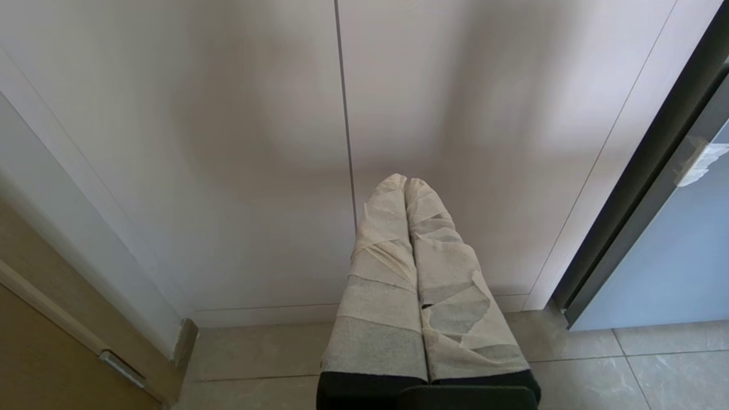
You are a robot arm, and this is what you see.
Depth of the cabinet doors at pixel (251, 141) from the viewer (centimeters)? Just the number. 66.9
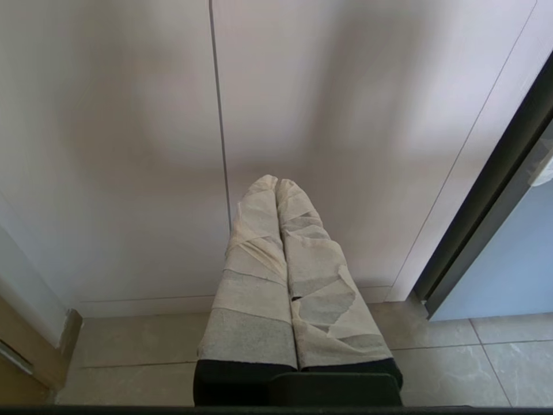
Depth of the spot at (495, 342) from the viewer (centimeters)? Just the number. 114.8
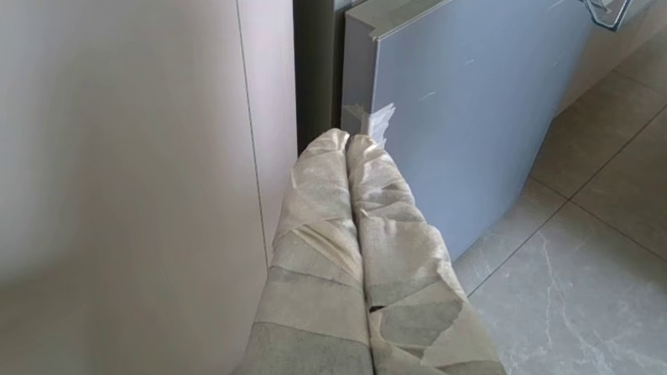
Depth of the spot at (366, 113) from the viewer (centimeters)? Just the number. 61.4
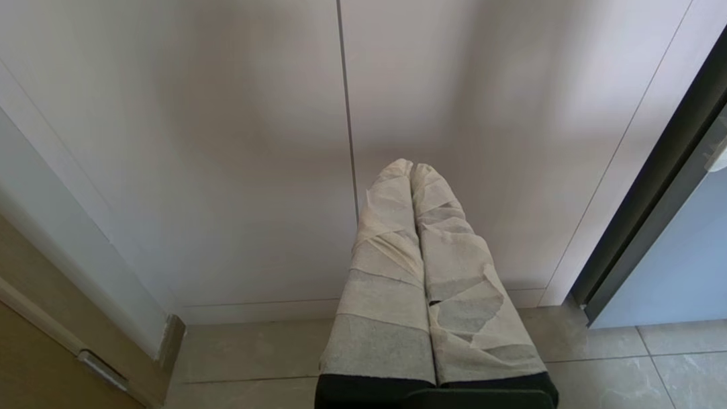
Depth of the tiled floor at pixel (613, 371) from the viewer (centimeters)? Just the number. 105.9
